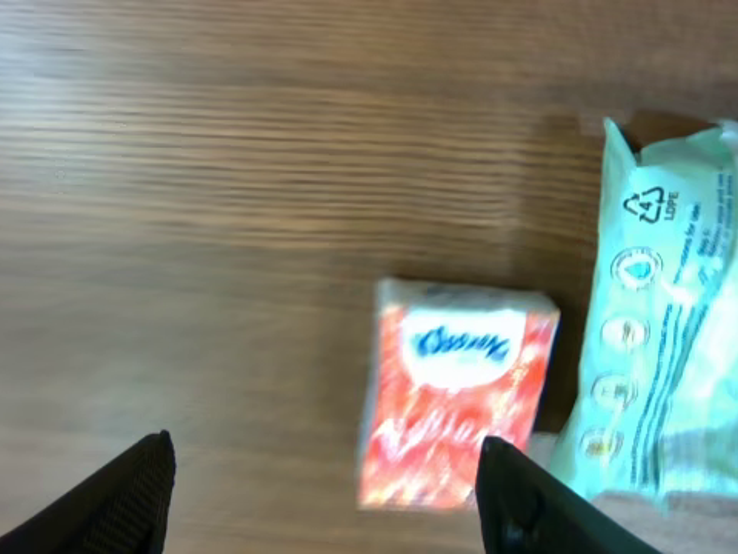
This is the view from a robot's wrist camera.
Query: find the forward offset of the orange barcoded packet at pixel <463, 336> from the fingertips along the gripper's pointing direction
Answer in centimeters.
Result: 5.5
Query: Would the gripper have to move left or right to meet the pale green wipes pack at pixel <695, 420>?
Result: right
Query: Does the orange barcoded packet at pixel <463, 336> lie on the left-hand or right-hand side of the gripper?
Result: right
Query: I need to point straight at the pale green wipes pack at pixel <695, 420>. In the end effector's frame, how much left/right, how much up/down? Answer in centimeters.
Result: 10.9 right and 2.8 down
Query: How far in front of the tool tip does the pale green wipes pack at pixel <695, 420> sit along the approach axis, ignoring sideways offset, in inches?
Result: 1.7
